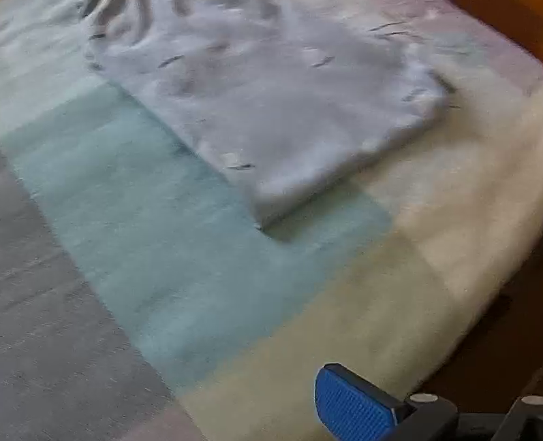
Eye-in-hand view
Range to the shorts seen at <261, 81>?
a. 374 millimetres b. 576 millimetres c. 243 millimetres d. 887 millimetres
a

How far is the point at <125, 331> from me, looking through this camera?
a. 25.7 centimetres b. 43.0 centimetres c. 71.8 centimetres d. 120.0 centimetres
a

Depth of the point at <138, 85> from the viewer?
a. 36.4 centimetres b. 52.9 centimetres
a

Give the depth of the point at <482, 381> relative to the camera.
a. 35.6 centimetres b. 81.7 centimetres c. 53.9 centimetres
c

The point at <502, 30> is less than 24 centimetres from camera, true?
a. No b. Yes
a

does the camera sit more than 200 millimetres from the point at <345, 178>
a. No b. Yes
b

